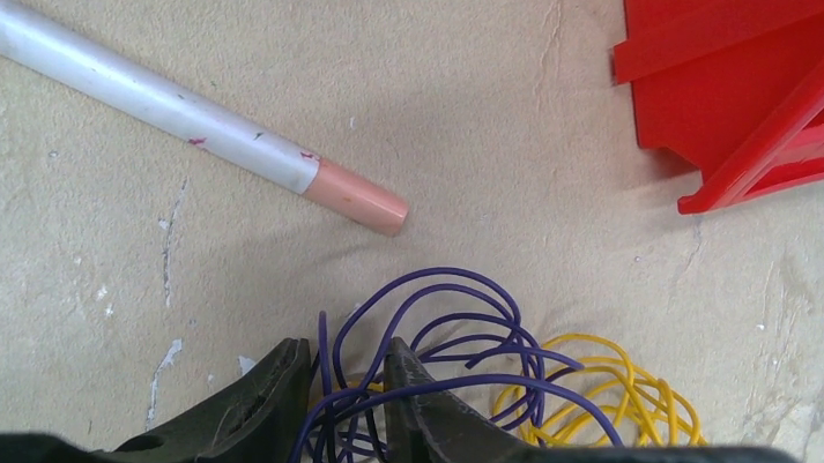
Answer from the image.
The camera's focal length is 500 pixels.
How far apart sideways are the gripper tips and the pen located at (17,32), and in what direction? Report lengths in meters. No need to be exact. 0.08 m left.
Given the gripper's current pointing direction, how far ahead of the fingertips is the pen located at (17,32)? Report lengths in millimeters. 37 mm.
